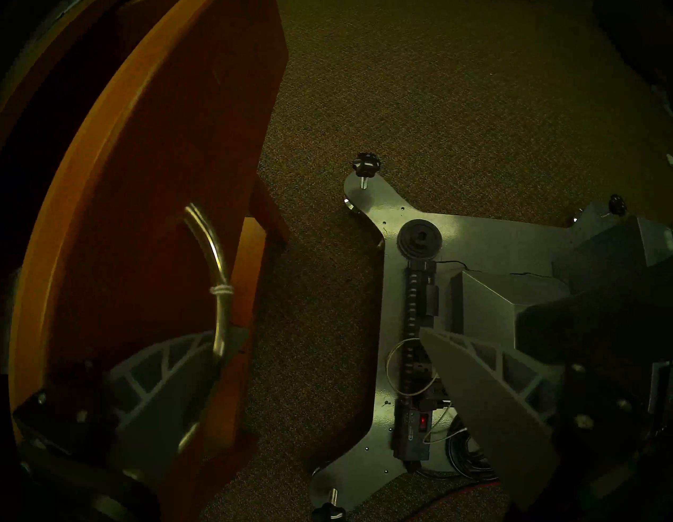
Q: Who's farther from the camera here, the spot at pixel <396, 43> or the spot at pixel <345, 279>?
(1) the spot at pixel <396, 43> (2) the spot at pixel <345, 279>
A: (1)
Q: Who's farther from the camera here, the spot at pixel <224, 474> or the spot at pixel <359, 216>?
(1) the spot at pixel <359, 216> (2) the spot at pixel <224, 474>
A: (1)
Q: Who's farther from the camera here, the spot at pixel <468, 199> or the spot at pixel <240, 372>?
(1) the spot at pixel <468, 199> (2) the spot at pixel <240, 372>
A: (1)
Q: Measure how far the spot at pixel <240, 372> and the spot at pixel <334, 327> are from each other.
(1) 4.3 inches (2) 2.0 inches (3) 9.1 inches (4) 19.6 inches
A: (3)
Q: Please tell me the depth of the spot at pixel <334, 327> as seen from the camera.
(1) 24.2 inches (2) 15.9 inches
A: (1)
